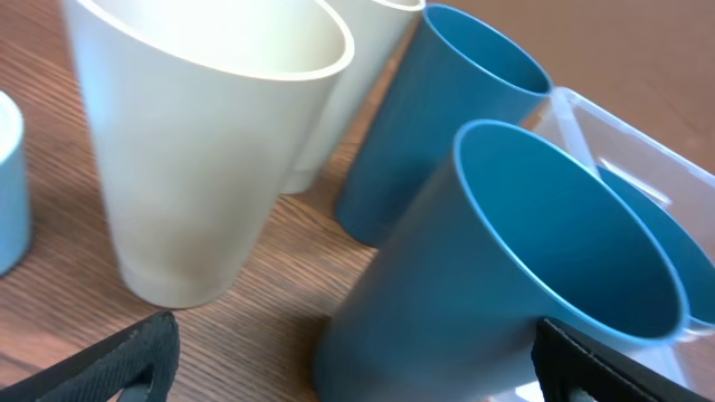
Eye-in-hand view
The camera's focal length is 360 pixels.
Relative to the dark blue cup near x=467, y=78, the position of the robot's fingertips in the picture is lower.
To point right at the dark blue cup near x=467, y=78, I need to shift 5.8 centimetres to the right and 4.7 centimetres up.
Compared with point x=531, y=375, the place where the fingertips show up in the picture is higher.
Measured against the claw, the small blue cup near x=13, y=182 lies left.
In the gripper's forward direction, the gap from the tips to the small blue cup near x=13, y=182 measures 7.1 centimetres.
